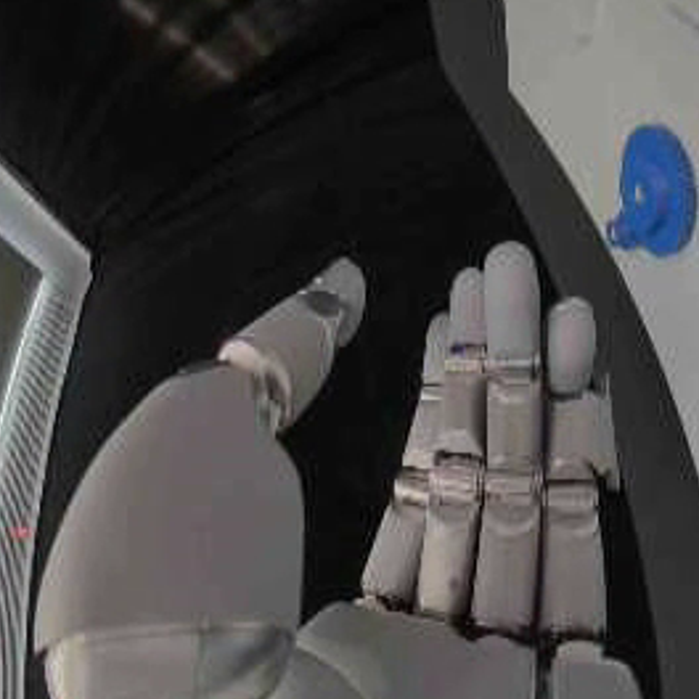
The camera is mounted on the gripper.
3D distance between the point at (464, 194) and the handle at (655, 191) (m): 0.766
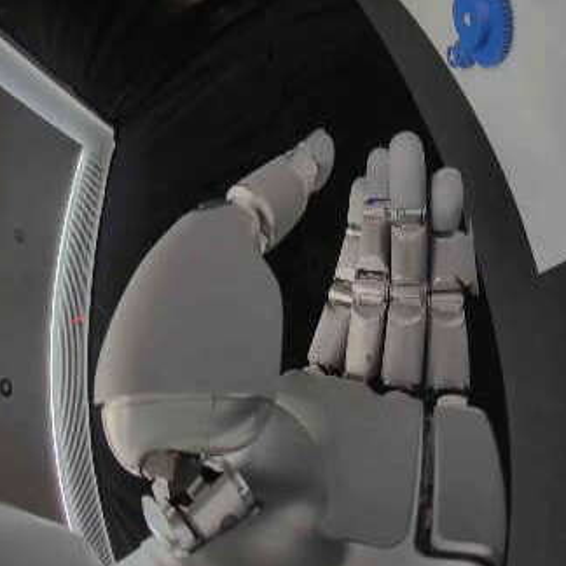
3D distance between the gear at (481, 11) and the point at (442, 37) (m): 0.101
